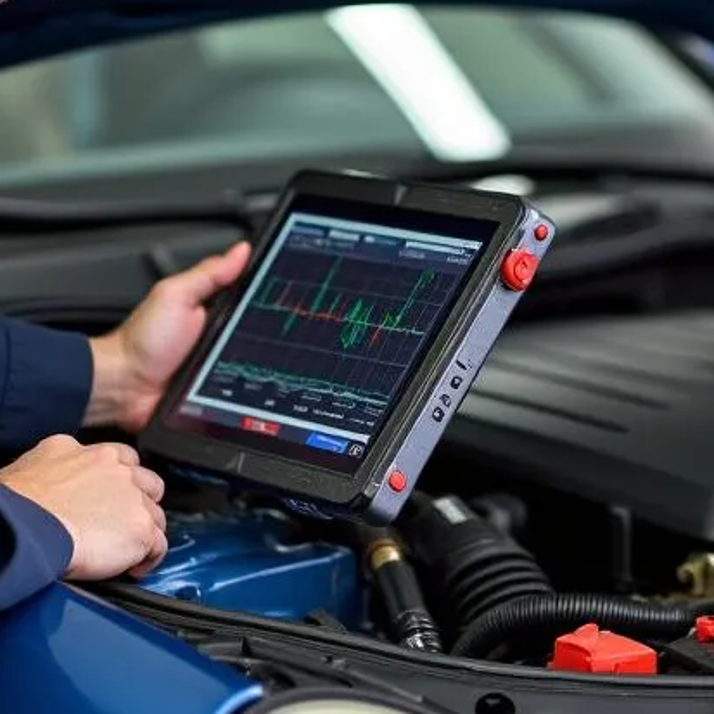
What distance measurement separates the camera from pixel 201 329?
2087 millimetres

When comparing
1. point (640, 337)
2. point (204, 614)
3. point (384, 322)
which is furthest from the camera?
point (640, 337)

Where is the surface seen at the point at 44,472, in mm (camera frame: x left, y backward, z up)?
(211, -1646, -78)

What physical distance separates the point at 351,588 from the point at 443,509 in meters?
0.10

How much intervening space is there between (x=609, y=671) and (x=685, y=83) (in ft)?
5.45

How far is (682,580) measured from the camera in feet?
6.44

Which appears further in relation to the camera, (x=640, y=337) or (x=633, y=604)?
(x=640, y=337)

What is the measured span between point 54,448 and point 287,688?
33cm

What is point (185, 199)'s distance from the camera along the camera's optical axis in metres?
2.54

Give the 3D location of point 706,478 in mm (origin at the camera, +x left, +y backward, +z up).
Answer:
(-282, -1972, -98)

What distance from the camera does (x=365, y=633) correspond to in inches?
70.8

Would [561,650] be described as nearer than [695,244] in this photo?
Yes

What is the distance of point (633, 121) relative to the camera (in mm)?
2997

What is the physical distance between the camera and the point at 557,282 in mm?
2498

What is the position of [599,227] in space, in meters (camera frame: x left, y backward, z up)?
(-0.26, -2.60, 0.14)

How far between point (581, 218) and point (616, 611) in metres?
0.93

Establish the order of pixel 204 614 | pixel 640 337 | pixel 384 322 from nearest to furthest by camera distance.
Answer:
1. pixel 204 614
2. pixel 384 322
3. pixel 640 337

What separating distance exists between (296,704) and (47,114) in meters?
1.41

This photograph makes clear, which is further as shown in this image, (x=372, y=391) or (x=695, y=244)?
(x=695, y=244)

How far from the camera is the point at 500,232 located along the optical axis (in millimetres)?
1826

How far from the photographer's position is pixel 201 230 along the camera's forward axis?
249 centimetres

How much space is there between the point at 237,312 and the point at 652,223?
731 mm

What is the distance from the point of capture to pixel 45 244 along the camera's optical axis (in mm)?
2463
